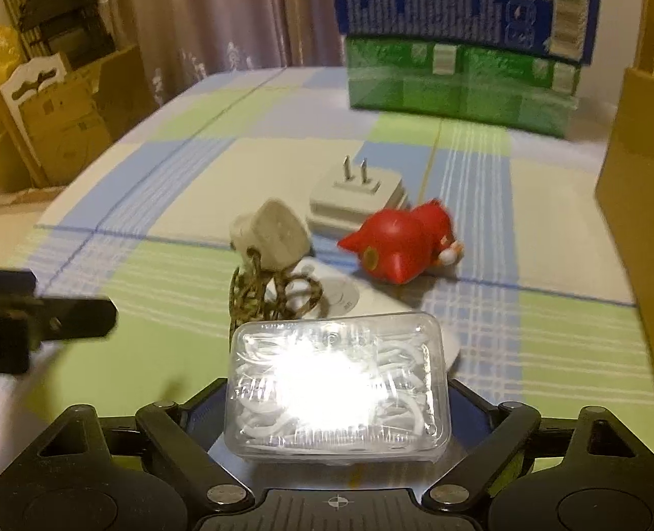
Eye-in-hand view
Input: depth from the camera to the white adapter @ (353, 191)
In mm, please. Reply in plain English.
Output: Maybe 259 millimeters.
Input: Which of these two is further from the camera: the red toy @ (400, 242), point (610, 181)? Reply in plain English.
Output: It would be point (610, 181).
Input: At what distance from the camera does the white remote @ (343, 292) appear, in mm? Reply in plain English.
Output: 215 millimeters or so.
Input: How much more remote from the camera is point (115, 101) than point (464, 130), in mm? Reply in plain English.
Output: Estimated 556 millimeters.
